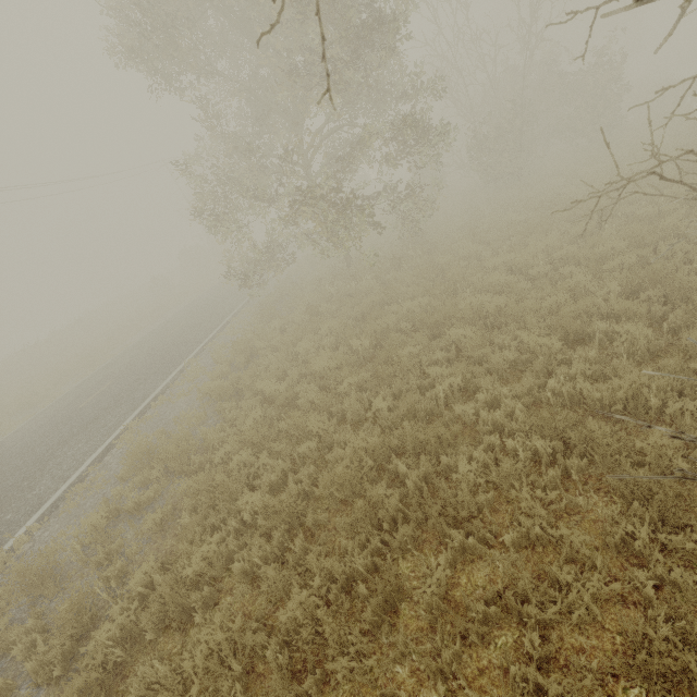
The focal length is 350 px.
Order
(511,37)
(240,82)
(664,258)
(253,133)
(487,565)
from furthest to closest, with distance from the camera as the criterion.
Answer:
(511,37) > (253,133) > (240,82) > (664,258) > (487,565)

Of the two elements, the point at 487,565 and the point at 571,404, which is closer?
the point at 487,565

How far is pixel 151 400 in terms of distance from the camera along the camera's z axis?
11047mm

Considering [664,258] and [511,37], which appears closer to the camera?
[664,258]

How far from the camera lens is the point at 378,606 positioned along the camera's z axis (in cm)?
358

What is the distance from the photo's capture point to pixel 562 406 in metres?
5.29

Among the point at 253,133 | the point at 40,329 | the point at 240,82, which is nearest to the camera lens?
the point at 240,82

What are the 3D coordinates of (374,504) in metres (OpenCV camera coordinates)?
(0.34, 2.07, 4.61)

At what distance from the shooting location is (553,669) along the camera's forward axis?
289cm

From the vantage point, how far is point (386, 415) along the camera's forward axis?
20.5ft

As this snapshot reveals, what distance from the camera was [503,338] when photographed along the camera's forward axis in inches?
280

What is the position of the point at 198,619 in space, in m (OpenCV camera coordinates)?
(-1.82, 3.29, 4.23)

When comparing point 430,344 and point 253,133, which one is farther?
point 253,133

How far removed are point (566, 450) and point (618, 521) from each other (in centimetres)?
121

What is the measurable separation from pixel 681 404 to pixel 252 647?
5795mm

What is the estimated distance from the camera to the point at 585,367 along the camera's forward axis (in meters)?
5.36

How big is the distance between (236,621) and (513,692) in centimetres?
269

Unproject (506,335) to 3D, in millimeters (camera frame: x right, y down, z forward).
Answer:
(3231, -255, 7105)

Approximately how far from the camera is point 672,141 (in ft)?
45.6

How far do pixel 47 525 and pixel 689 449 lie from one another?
35.7ft

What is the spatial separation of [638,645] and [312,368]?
6.70 m
